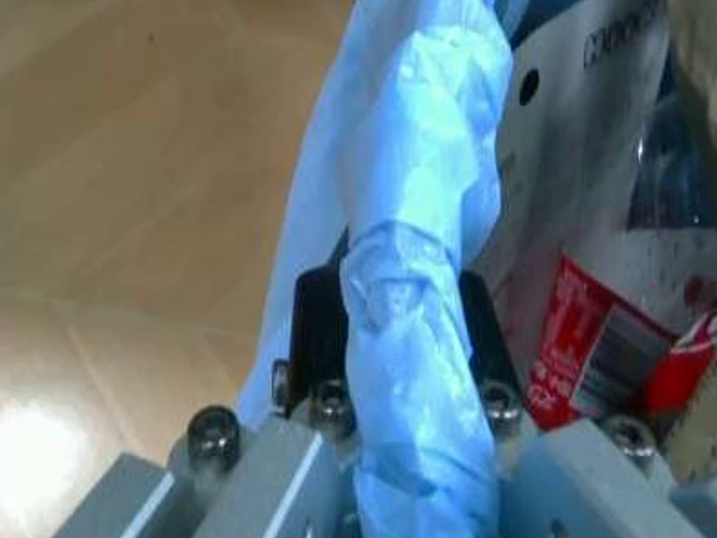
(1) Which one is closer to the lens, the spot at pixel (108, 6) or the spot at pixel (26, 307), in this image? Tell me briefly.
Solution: The nearer one is the spot at pixel (26, 307).
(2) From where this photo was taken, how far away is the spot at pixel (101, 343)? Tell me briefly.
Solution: Somewhere near 32.6 inches.
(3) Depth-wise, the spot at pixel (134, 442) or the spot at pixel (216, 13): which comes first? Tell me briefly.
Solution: The nearer one is the spot at pixel (134, 442).
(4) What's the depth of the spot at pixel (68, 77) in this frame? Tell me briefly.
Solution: 36.1 inches from the camera.
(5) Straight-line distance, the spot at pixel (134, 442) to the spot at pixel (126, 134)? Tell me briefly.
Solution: Estimated: 14.1 inches.
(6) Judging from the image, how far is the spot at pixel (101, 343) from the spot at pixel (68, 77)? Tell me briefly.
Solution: Somewhere around 13.1 inches.
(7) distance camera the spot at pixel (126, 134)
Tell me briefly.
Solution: Depth: 36.1 inches.
